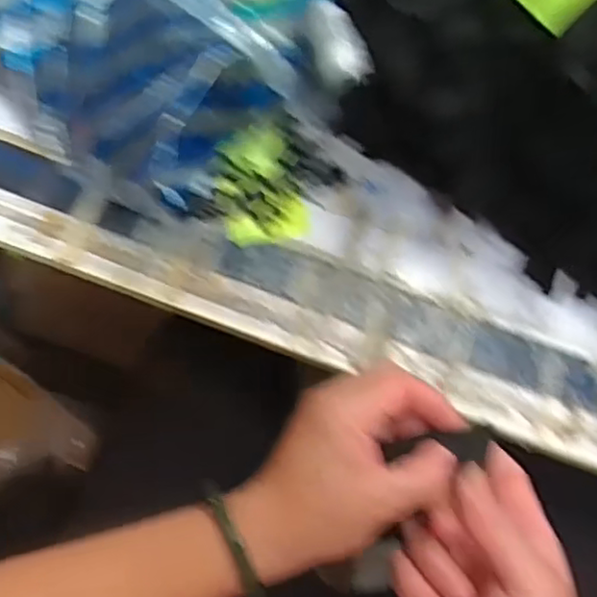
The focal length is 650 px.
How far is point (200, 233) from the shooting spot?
497 mm

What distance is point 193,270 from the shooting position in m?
0.486

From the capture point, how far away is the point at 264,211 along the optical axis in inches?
19.93

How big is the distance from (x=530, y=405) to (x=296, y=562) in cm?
24.0

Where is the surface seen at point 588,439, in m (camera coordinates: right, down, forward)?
(0.204, 0.101, 0.479)

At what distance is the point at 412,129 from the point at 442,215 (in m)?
0.102

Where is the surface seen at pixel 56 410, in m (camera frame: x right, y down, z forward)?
(-0.269, 0.123, 0.700)

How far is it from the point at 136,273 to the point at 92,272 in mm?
32

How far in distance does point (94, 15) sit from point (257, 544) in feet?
1.312

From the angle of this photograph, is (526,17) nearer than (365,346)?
Yes

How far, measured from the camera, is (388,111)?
455 millimetres

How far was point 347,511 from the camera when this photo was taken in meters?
0.315

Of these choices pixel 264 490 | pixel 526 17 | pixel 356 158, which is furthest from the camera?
pixel 356 158

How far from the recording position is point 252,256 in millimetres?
495

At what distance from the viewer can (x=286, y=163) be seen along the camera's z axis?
52.7 centimetres

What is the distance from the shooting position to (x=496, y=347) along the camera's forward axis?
487 mm

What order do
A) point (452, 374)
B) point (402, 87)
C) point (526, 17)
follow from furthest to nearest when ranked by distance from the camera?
point (452, 374)
point (402, 87)
point (526, 17)

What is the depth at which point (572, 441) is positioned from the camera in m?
0.477

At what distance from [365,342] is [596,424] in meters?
0.173

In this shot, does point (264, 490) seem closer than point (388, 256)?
Yes

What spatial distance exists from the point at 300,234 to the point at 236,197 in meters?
0.059

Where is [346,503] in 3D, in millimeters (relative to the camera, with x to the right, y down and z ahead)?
(22, 99, 314)
